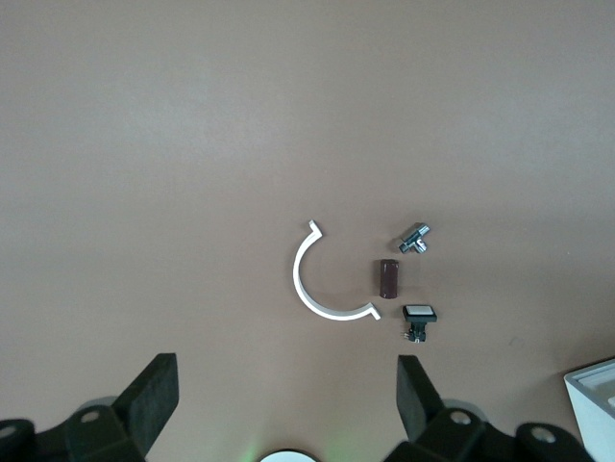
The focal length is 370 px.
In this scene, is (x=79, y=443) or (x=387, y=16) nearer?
(x=79, y=443)

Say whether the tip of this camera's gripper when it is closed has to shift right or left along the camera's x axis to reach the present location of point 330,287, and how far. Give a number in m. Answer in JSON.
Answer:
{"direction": "right", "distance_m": 0.044}

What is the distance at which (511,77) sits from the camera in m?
0.568

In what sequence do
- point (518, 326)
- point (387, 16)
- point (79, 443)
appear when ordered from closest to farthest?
point (79, 443)
point (387, 16)
point (518, 326)

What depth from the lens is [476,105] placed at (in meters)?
0.577

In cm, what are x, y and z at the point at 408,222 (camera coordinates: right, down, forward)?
(16.2, -2.0, 61.4)

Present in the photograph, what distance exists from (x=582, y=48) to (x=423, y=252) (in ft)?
1.271

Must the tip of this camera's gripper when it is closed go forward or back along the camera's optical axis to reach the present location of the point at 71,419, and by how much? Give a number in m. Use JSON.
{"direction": "back", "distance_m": 0.058}

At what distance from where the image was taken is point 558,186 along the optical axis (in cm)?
59.7

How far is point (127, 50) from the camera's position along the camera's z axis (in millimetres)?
576

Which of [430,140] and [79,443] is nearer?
[79,443]

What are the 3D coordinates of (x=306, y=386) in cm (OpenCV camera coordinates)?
(-0.8, 27.4, 67.5)

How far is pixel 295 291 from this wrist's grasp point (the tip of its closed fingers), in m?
0.478

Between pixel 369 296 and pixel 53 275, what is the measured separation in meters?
0.554

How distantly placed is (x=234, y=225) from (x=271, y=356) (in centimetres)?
24.3

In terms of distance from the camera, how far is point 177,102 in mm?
589

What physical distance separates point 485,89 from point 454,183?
0.150 meters

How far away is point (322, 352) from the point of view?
662mm

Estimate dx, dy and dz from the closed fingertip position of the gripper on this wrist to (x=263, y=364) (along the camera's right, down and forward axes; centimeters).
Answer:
(-7.4, 17.0, 50.5)

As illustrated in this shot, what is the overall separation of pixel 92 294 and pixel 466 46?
740 millimetres

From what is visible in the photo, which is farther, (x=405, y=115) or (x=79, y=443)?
(x=405, y=115)

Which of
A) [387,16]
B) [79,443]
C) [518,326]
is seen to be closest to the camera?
[79,443]

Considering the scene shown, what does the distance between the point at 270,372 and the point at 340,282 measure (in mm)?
212

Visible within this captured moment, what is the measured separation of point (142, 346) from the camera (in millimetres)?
669

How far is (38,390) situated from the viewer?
2.266ft

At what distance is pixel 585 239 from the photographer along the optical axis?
61.2 centimetres

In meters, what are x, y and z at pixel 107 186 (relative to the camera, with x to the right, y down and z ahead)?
(-0.339, -0.081, 0.617)
